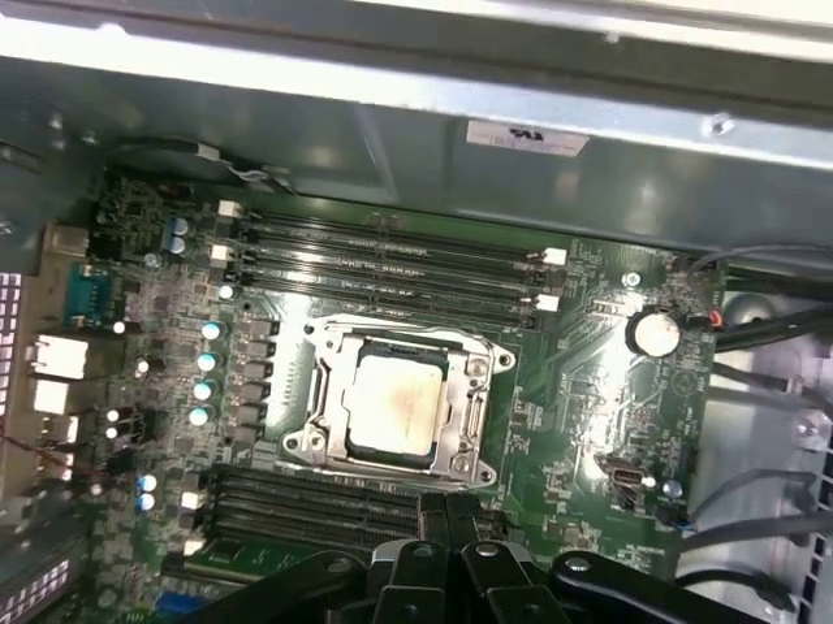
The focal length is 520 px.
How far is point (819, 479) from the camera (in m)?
0.248
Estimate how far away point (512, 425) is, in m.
0.247
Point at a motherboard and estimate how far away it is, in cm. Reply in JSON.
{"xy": [333, 360], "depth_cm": 24.7}
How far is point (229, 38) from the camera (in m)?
0.097
